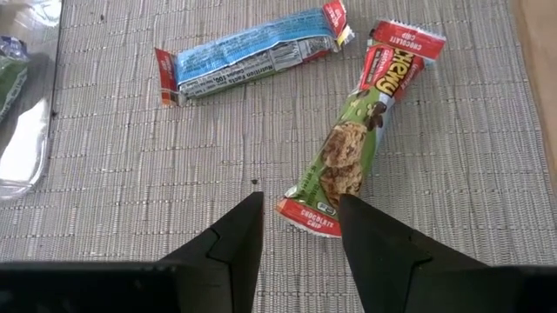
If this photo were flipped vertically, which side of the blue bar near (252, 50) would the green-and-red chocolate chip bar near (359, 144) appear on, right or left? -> right
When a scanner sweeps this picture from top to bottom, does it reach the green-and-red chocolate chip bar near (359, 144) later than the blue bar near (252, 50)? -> yes
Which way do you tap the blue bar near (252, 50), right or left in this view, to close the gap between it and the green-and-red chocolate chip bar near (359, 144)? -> right
